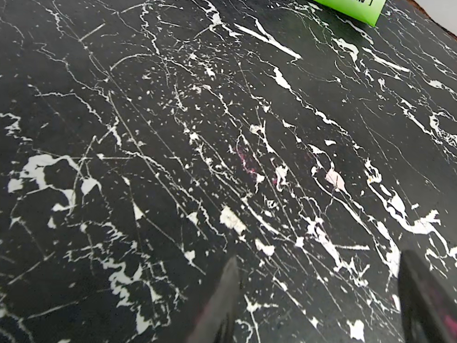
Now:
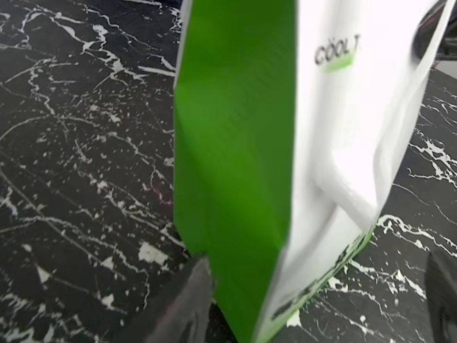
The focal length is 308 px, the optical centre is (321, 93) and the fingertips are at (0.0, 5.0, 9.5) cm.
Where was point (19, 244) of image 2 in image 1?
[120, 176]
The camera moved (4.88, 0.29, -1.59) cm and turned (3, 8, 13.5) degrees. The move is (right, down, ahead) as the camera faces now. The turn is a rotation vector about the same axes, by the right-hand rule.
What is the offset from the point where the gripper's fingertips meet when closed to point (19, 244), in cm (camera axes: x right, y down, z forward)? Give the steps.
Match in image 1: (120, 176)
Lens distortion: small
With the camera's turn undone = (120, 176) rotated by (-3, -8, -13.5) degrees = (79, 260)
Disparity in x = 79 - 19 = 60 px
Pixels from centre = 79 - 321 = -242 px
Depth = (focal length · move right - pixels from centre · move ahead) / disparity = (308 · 4.88 - (-242) · (-1.59)) / 60 = (1503.04 - 384.78) / 60 = 1118.26 / 60 = 18.6 cm
Right of the camera ≈ -18.4 cm
Down from the camera ≈ 8.7 cm
Offset = (right, down, depth) - fingertips = (-18.4, 8.7, 18.6) - (0.0, 5.0, 9.5) = (-18.4, 3.7, 9.1) cm
Between the fingers? no
